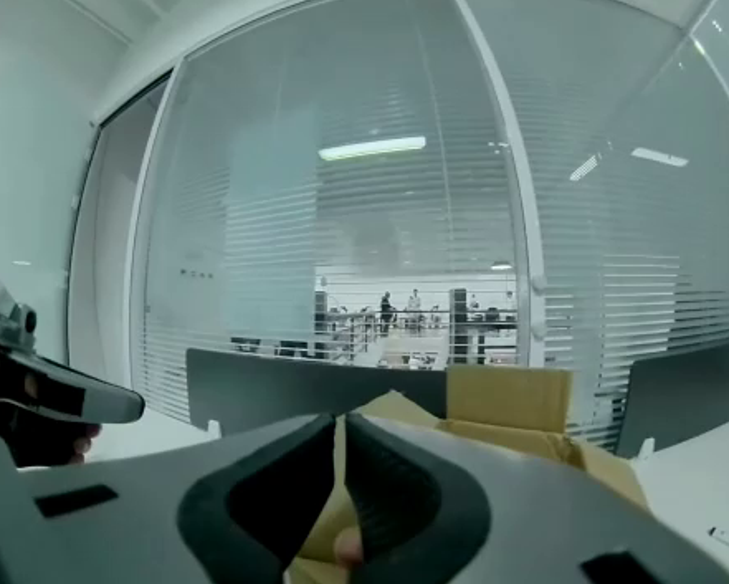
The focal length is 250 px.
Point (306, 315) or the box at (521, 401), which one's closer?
box at (521, 401)

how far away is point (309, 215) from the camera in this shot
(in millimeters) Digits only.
621

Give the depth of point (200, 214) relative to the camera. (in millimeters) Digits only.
691

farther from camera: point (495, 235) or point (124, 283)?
point (124, 283)

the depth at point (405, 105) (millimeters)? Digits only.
575

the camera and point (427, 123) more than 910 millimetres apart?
no

